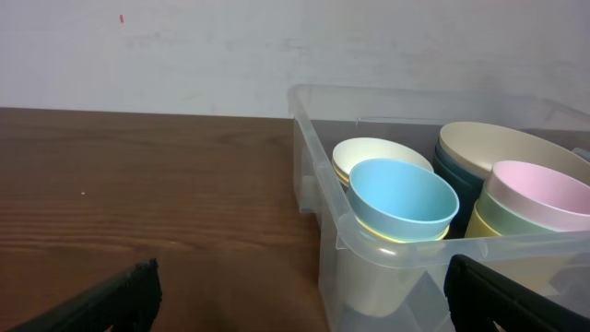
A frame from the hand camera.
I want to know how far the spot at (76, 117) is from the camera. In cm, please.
Looks like 53.8 cm.
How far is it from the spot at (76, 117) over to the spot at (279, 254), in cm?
About 47.9 cm.
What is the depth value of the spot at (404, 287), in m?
0.182 m, roughly.
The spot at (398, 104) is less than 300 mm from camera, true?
no
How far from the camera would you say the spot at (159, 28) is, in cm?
Maybe 50.2 cm.
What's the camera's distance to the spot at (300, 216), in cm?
About 36.9 cm.
